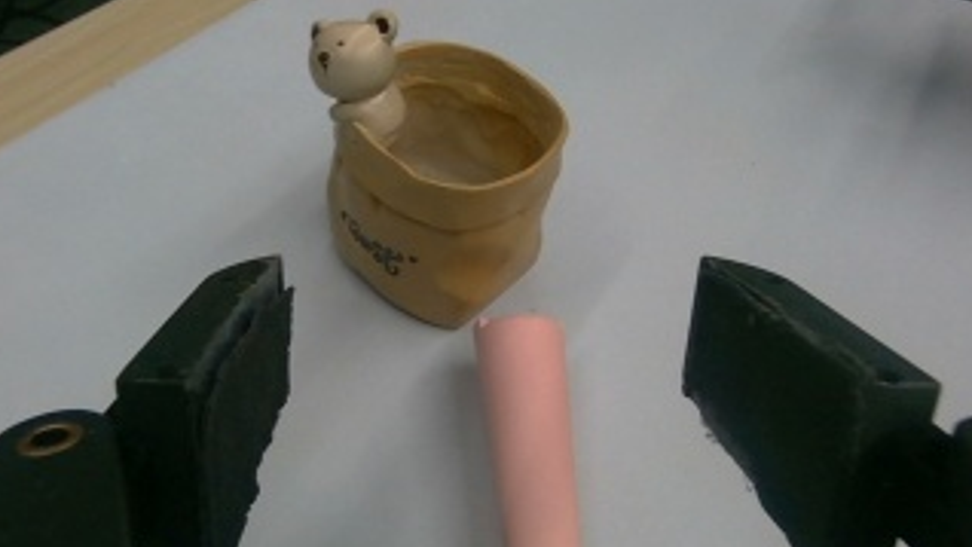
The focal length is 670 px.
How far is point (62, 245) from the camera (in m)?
0.272
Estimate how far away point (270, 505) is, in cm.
21.2
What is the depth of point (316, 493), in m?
0.215
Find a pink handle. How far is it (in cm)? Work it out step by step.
Position in the image: (518, 340)
Opposite edges: (496, 475), (572, 468)
Apparent span = √((572 − 496)² + (475 − 468)²) = 76 px
True span ≈ 2.3 cm
Depth = focal length × true span ÷ apparent span = 670 × 2.3 ÷ 76 = 20.3 cm
